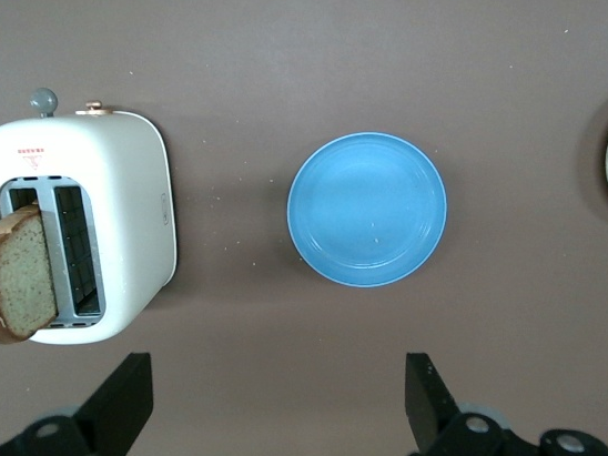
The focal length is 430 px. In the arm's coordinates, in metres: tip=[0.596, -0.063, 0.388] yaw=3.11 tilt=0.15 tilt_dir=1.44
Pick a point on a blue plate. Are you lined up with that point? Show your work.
Blue plate: at (366, 208)
Going straight down, the gripper lands at: (303, 176)
Offset right in the picture ≈ 0.080 m
Offset up in the picture ≈ -0.045 m
Picture right, in the arm's axes = (cos(yaw), sin(yaw)) = (cos(3.11), sin(3.11)) = (-1.000, 0.032)
Picture up, in the arm's axes = (-sin(yaw), cos(yaw)) = (-0.032, -1.000)
Move = offset right · picture right + offset up · picture up = 0.080 · (-1.000, 0.032) + (-0.045) · (-0.032, -1.000) = (-0.079, 0.048) m
New position = tip + move = (0.596, -0.063) + (-0.079, 0.048) = (0.517, -0.015) m
Length of the move = √((-0.079)² + 0.048²) = 0.092 m
Lined up (within 0.02 m)? 0.092 ≥ 0.02, so no
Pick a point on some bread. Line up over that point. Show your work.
Bread: at (9, 276)
Going straight down, the gripper lands at: (303, 176)
Offset right in the picture ≈ -0.243 m
Offset up in the picture ≈ -0.044 m
Picture right, in the arm's axes = (cos(yaw), sin(yaw)) = (cos(3.11), sin(3.11)) = (-1.000, 0.032)
Picture up, in the arm's axes = (-sin(yaw), cos(yaw)) = (-0.032, -1.000)
Move = offset right · picture right + offset up · picture up = -0.243 · (-1.000, 0.032) + (-0.044) · (-0.032, -1.000) = (0.244, 0.036) m
New position = tip + move = (0.596, -0.063) + (0.244, 0.036) = (0.840, -0.027) m
Length of the move = √(0.244² + 0.036²) = 0.247 m
Lined up already (within 0.02 m)? 0.247 ≥ 0.02, so no
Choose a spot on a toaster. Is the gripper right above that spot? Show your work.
Toaster: at (93, 165)
Going straight down, the gripper lands at: (303, 176)
Offset right in the picture ≈ -0.186 m
Offset up in the picture ≈ 0.040 m
Picture right, in the arm's axes = (cos(yaw), sin(yaw)) = (cos(3.11), sin(3.11)) = (-1.000, 0.032)
Picture up, in the arm's axes = (-sin(yaw), cos(yaw)) = (-0.032, -1.000)
Move = offset right · picture right + offset up · picture up = -0.186 · (-1.000, 0.032) + 0.040 · (-0.032, -1.000) = (0.185, -0.046) m
New position = tip + move = (0.596, -0.063) + (0.185, -0.046) = (0.781, -0.109) m
Length of the move = √(0.185² + (-0.046)²) = 0.191 m
Lined up (within 0.02 m)? 0.191 ≥ 0.02, so no
